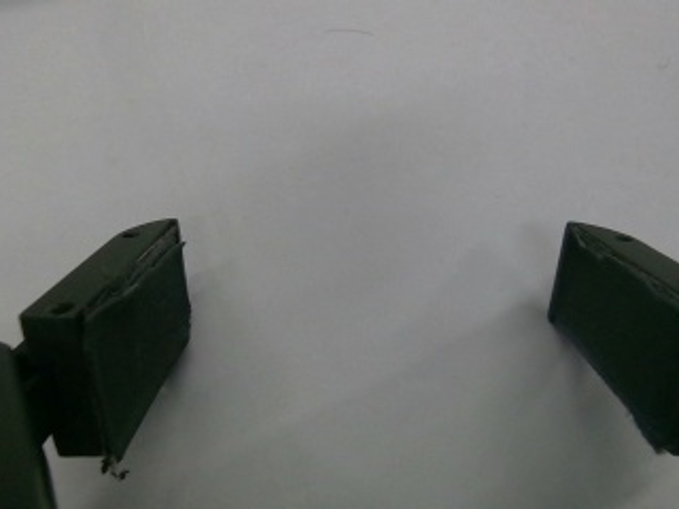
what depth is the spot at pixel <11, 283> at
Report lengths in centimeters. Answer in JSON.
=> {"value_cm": 10.7}
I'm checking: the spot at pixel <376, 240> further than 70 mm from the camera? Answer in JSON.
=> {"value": true}
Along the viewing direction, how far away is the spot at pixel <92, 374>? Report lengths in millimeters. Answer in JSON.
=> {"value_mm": 61}
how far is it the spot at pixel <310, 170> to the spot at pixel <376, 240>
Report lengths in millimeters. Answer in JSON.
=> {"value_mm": 27}
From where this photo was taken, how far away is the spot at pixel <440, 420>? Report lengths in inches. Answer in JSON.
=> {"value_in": 3.7}
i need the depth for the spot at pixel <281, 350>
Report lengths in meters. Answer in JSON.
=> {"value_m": 0.101}
